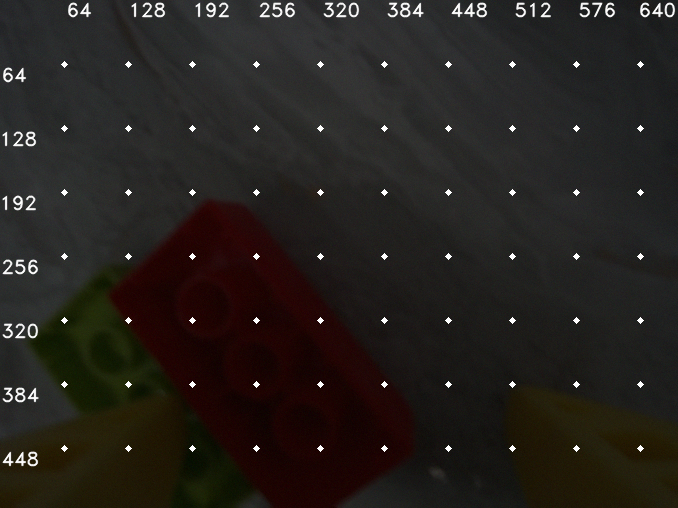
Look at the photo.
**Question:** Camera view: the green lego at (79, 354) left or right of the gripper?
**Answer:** left

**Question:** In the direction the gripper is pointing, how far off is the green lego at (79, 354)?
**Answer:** roughly 17 millimeters

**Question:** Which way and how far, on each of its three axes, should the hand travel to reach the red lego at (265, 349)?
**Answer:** left by 17 millimeters, up by 16 millimeters and forward by 2 millimeters

